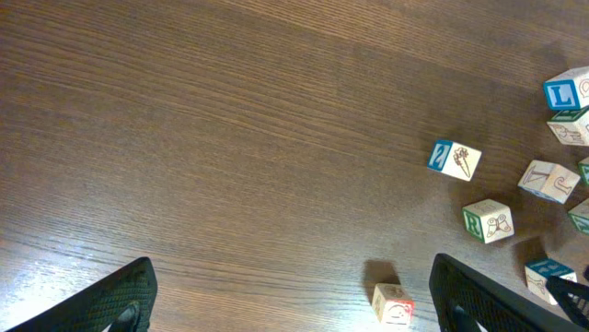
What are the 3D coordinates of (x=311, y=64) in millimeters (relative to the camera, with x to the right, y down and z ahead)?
(16, -97, 281)

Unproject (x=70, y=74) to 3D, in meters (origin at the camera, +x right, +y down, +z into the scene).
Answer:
(-0.203, -0.084, 0.268)

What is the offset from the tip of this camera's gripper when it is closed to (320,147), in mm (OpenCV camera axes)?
(26, -53, 199)

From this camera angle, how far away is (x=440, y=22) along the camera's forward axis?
0.926 feet

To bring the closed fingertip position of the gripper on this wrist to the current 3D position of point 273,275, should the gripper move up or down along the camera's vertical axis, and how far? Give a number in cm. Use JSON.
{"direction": "down", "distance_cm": 7.9}

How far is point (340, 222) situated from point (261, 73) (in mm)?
167

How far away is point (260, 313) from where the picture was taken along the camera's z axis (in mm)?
318

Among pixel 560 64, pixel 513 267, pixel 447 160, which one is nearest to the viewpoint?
pixel 447 160

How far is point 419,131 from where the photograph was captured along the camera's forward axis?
0.978 feet

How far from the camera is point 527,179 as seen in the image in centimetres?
30.4

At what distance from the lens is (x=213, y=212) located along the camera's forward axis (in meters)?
0.297

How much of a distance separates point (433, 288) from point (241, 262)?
0.242 meters

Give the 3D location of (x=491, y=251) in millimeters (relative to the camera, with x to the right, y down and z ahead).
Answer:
(216, 92, 325)

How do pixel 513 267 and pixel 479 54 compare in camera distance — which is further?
pixel 513 267

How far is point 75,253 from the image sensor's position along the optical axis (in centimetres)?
29.4

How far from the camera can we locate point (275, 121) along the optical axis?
28.7 centimetres

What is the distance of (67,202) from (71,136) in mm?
65

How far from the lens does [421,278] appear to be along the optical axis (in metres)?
0.324

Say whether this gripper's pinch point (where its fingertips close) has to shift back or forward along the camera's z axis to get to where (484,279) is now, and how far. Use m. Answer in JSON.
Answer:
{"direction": "back", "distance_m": 0.021}

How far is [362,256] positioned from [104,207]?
26.4cm

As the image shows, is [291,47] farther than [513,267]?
No

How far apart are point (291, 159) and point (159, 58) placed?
152mm

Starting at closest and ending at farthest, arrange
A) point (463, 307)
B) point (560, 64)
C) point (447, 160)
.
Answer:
point (463, 307) < point (447, 160) < point (560, 64)

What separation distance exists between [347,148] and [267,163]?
0.080 meters

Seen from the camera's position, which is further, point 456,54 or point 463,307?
point 456,54

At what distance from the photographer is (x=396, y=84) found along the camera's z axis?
289 mm

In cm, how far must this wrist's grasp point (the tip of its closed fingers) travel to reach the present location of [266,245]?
21.8
